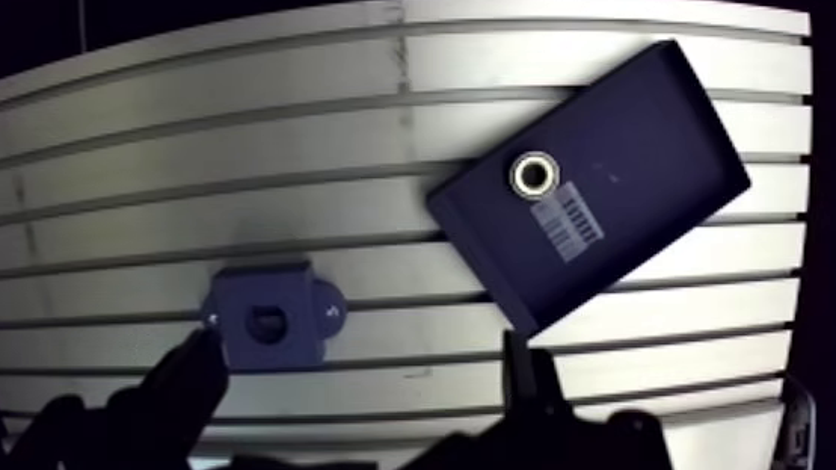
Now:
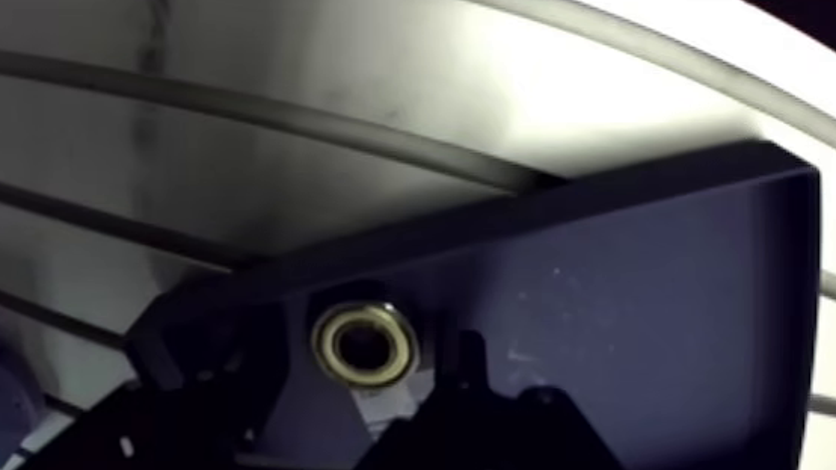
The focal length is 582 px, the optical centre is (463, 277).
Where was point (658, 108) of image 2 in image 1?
[609, 46]
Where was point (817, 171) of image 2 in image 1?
[674, 40]
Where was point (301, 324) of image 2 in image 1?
[501, 175]
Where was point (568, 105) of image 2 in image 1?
[576, 57]
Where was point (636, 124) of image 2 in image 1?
[604, 55]
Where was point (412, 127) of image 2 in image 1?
[522, 84]
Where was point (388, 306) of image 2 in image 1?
[538, 152]
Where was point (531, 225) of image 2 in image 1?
[581, 96]
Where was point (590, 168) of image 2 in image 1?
[594, 78]
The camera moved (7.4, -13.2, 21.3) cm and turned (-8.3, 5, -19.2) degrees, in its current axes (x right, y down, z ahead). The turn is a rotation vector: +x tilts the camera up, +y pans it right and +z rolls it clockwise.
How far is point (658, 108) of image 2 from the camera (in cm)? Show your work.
In image 1: (609, 46)
Lens distortion: too large to triangulate
Depth ≈ 15.5 cm
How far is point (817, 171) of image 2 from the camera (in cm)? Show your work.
In image 1: (674, 40)
Lens distortion: too large to triangulate
Depth ≈ 12.9 cm
